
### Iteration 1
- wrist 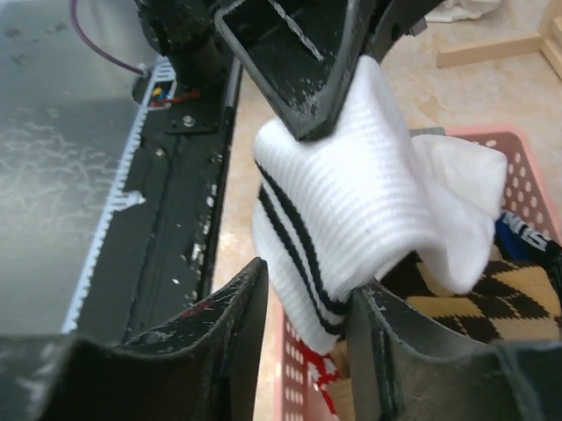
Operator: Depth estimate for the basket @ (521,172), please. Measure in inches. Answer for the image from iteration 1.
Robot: 11.9 in
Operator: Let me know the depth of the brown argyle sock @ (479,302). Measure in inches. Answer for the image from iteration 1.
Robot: 8.7 in

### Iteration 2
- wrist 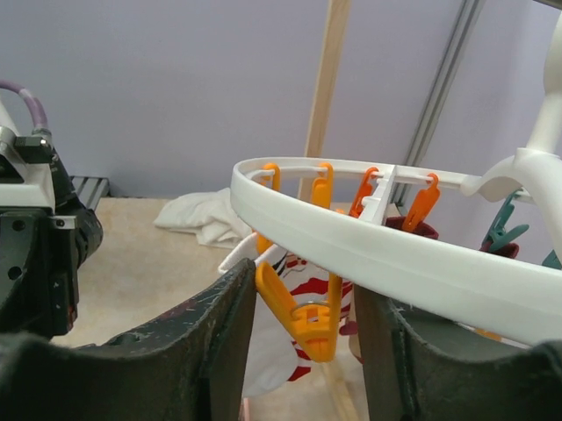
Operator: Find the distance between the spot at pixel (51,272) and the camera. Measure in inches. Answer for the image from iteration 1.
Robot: 16.4 in
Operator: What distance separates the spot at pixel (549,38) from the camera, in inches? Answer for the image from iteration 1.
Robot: 17.2 in
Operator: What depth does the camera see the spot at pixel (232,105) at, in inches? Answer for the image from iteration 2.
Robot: 32.5 in
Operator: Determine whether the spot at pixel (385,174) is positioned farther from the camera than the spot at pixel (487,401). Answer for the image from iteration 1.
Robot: yes
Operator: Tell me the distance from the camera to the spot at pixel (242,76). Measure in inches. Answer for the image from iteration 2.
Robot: 30.9 in
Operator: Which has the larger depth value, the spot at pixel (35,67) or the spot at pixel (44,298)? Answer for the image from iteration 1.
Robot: the spot at pixel (35,67)
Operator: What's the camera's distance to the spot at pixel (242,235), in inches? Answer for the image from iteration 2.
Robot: 30.1 in
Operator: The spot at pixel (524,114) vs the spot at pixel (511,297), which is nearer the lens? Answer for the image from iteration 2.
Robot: the spot at pixel (511,297)
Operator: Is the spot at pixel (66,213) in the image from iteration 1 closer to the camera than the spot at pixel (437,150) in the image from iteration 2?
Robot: yes
